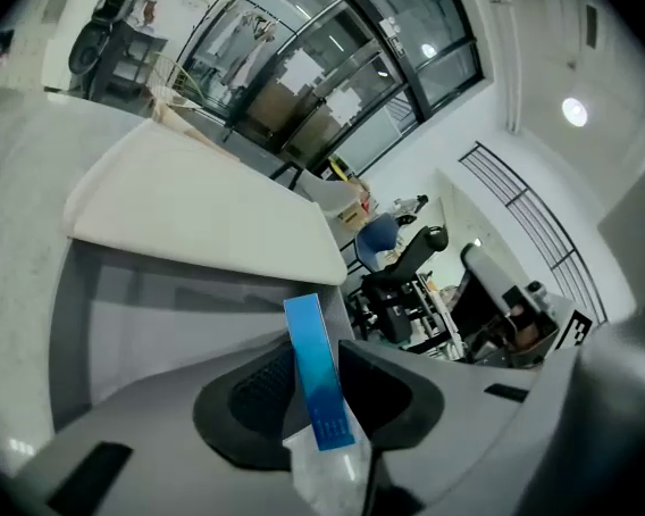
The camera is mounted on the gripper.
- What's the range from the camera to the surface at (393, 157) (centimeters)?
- 296.8 cm
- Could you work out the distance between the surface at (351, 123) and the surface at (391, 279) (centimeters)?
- 275.1 cm
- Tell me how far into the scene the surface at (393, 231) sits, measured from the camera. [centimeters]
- 169.7 cm
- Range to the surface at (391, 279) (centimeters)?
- 123.3 cm
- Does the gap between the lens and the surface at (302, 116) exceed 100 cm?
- yes
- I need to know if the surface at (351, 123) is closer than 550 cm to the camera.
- yes
